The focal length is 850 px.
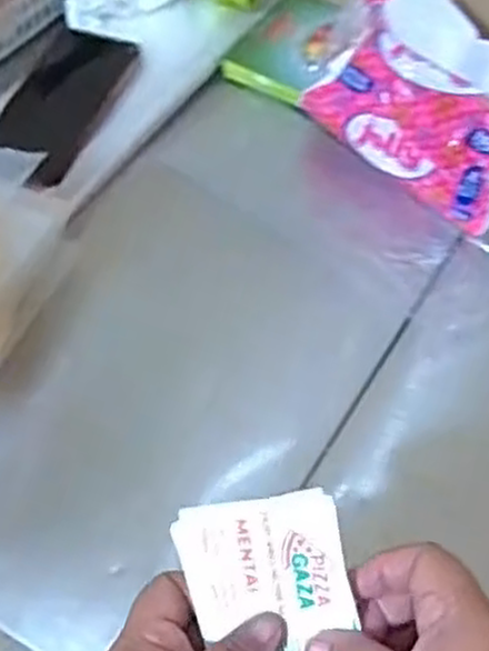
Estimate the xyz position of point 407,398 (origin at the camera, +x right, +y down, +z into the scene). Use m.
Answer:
(0.117, 0.052, 0.603)

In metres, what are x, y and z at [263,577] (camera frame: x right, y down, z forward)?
(0.008, 0.108, 0.359)

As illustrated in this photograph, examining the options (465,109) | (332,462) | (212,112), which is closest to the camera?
(332,462)

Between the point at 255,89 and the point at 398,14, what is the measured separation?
0.522 ft

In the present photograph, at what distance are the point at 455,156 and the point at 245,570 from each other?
1.327ft

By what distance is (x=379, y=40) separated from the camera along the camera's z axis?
2.093 ft

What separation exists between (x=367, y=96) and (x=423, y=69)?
47mm

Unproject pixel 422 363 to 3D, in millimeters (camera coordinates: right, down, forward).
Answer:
(131, 28, 616)

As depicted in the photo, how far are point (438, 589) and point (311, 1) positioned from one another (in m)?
0.611

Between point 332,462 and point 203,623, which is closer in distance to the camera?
point 203,623

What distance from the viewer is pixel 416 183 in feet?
2.176

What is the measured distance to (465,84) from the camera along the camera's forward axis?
62.6 cm

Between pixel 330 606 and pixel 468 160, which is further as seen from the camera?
pixel 468 160

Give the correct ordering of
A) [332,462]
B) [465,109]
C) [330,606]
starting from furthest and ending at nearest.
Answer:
[465,109] → [332,462] → [330,606]

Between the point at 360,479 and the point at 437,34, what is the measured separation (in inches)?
12.92

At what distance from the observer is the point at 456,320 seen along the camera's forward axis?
24.90 inches

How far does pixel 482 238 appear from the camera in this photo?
2.180 feet

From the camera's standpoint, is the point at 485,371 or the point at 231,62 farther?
the point at 231,62

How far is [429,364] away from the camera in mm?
617

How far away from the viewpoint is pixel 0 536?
0.559 metres

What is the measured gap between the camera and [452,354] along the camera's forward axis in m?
0.622

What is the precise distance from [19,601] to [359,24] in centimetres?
48.9

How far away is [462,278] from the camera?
25.59 inches
